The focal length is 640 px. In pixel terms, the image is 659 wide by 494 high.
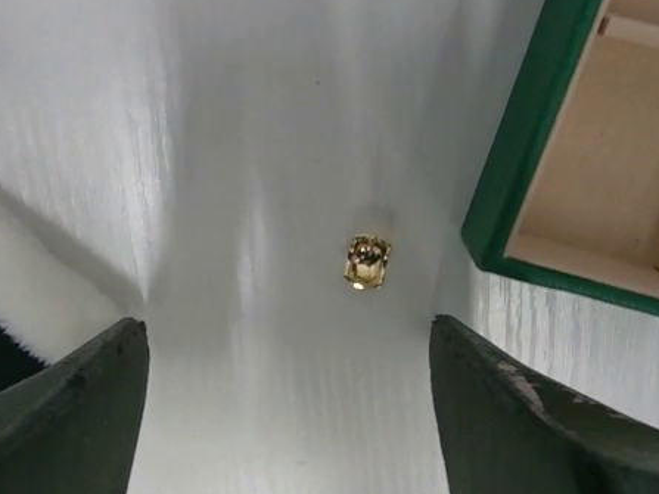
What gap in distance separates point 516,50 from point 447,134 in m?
0.02

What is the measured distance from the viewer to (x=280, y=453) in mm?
166

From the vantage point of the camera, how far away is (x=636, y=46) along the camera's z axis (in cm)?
12.6

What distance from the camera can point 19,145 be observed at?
0.463 feet

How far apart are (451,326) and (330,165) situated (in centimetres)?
4.3

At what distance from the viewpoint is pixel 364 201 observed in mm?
143

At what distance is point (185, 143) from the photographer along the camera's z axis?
0.460 feet

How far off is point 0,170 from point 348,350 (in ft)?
0.30

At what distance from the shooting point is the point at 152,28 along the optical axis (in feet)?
0.43

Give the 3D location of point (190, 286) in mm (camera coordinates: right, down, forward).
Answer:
(-33, 10, 151)

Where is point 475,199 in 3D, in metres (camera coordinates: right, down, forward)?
(0.031, -0.010, 0.139)

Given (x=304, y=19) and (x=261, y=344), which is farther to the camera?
(x=261, y=344)

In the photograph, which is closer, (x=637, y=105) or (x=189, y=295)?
(x=637, y=105)

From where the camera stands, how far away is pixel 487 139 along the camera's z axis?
13.8 cm

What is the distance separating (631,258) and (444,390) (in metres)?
0.05

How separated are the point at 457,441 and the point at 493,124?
2.57 inches

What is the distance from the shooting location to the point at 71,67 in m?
0.14

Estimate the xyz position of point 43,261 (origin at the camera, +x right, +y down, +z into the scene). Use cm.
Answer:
(-6.5, 0.3, 14.1)

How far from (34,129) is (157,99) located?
0.097 ft

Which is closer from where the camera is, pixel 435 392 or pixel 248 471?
pixel 435 392

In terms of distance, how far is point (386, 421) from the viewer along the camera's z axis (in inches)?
6.35
